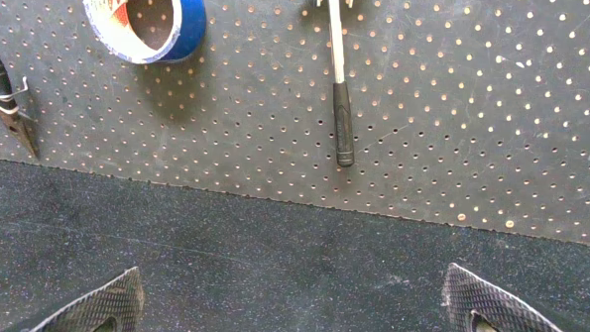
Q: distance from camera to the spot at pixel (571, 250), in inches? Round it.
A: 13
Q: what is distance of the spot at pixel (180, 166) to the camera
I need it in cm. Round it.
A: 39
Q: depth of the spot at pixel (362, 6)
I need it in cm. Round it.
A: 29
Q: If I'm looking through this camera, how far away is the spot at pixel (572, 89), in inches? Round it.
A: 11
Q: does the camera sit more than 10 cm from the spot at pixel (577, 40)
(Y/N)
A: Y
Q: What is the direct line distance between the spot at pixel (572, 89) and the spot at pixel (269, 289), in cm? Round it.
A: 32
